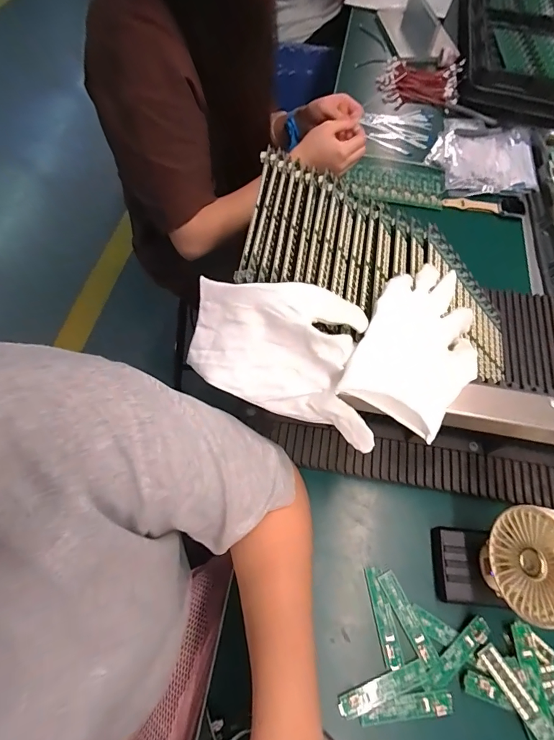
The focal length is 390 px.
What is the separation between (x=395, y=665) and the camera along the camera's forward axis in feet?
1.174

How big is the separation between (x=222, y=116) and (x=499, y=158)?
1.756 feet

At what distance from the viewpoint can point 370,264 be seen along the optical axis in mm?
352

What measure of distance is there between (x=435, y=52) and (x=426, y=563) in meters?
0.985

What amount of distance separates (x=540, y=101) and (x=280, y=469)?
84.6cm

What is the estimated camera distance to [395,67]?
2.611 ft

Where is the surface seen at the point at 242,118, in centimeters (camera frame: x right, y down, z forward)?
(-7.2, -52.5, 80.5)

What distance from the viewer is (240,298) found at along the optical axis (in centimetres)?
29.2

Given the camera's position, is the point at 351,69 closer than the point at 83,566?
No

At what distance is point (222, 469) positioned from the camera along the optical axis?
264 millimetres

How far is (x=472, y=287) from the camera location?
17.76 inches

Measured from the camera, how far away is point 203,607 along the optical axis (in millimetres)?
429

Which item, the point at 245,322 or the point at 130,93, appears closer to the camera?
the point at 245,322

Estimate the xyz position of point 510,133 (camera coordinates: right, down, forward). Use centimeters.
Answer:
(42.6, -43.1, 70.3)

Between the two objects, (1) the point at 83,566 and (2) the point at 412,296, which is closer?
(1) the point at 83,566

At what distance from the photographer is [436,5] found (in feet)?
3.139

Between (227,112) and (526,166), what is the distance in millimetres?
568

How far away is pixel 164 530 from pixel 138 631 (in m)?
0.072

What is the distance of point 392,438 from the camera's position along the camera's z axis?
1.418 feet

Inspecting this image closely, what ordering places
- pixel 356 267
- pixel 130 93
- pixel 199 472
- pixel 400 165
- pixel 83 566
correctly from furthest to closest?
pixel 400 165, pixel 130 93, pixel 356 267, pixel 199 472, pixel 83 566

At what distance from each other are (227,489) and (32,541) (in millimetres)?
124

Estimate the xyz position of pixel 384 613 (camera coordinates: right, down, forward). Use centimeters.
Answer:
(10.5, 23.8, 37.7)

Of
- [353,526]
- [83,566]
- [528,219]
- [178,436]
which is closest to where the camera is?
[83,566]
